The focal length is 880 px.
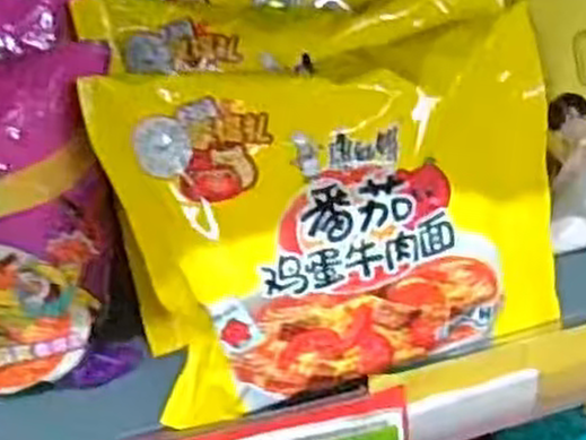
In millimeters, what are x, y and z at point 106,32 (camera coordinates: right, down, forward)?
(-76, -77, 378)

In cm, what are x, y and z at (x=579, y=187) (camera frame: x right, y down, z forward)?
(13.4, -1.5, 40.2)

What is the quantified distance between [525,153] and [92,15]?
0.622 ft

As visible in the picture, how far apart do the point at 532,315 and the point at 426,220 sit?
3.24 inches

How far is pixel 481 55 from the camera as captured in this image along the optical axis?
346mm

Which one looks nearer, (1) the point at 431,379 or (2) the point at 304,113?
(2) the point at 304,113

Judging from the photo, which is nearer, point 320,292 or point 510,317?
point 320,292

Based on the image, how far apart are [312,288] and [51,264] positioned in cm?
10.3

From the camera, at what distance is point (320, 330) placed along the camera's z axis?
0.354m

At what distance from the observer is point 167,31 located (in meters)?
0.367

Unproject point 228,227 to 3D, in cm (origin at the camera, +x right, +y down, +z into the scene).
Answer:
(-2.4, 0.3, 33.8)

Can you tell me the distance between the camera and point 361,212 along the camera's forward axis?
1.125 feet

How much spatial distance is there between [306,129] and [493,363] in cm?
14.2

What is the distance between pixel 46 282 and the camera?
36.1 centimetres

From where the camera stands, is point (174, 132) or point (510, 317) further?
point (510, 317)

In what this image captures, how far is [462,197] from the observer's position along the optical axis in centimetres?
36.2

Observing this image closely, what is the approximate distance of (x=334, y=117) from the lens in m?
0.335

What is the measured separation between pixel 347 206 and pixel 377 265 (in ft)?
0.090

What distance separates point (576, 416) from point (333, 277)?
10.58 inches

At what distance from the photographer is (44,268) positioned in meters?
0.358

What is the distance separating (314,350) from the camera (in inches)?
14.05
